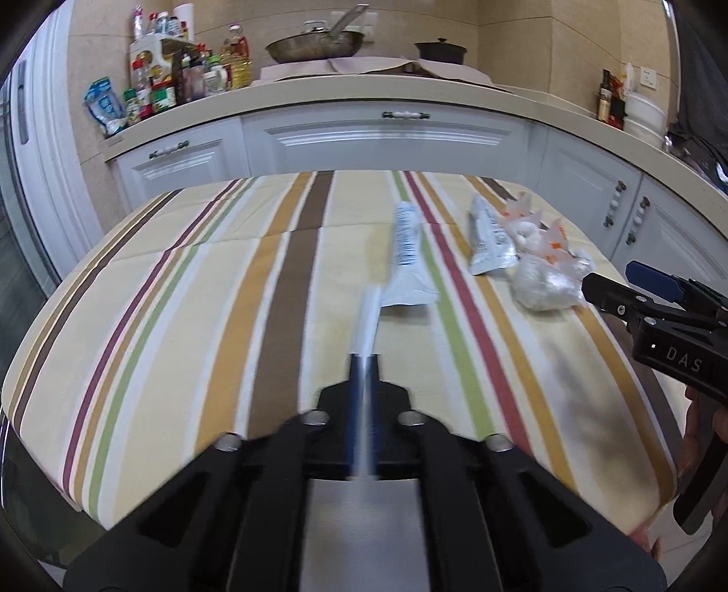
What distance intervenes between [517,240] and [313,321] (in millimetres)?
200

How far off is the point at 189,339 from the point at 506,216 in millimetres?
326

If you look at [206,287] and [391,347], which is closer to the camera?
[391,347]

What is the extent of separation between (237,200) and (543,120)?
792 millimetres

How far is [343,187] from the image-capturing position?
385 millimetres

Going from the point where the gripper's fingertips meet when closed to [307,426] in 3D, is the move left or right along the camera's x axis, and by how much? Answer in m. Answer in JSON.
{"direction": "left", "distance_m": 0.018}

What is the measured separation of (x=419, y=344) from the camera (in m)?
0.178

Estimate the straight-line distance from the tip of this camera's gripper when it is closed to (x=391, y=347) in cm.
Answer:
5.0

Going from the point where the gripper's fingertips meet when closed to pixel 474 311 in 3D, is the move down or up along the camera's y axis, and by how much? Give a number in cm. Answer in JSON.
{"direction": "up", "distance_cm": 2.2}

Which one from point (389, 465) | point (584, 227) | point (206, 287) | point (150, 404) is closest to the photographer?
point (389, 465)

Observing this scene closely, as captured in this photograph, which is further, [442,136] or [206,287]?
[442,136]

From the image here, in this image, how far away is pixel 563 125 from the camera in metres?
0.489

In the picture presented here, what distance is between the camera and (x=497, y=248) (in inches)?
8.88

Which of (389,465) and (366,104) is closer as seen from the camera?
(389,465)

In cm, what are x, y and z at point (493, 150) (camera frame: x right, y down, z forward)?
(36.8, -41.3, 66.8)

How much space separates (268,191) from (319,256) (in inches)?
8.24

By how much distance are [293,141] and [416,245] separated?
54.1 centimetres

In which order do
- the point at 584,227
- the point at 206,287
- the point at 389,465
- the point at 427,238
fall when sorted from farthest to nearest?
the point at 584,227 > the point at 427,238 > the point at 206,287 > the point at 389,465

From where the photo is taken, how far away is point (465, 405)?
144 millimetres

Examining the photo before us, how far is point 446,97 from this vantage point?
54.2 cm

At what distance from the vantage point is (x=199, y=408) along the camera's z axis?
0.458 ft

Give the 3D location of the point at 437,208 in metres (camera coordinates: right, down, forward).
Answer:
(0.090, -0.106, 0.329)

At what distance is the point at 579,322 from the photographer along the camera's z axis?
18.5 centimetres

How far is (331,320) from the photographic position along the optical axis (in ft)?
0.639

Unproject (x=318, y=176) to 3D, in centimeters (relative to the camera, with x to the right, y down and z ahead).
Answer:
(-7.7, -19.2, 42.5)

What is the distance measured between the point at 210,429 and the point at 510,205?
341 millimetres

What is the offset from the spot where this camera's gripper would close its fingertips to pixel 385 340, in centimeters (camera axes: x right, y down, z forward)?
(1.3, -0.5, 5.1)
